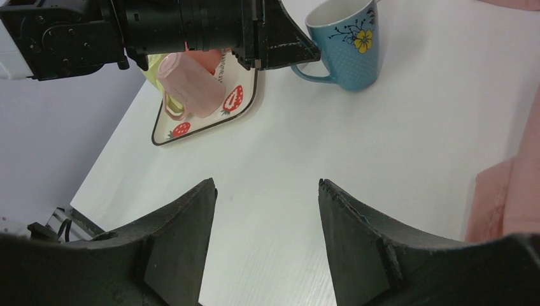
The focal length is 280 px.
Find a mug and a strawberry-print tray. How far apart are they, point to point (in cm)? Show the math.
Mug: pixel (190, 84), depth: about 48.2 cm
Strawberry-print tray: pixel (239, 79), depth: about 54.2 cm
Gap in the image plane: about 8.4 cm
Depth gap = 54.2 - 48.2 = 6.0 cm
Total distance = sqrt(gap in the image plane^2 + depth gap^2) = sqrt(8.4^2 + 6.0^2) = 10.3 cm
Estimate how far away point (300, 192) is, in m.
0.359
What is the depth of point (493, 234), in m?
0.221
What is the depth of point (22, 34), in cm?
21.4
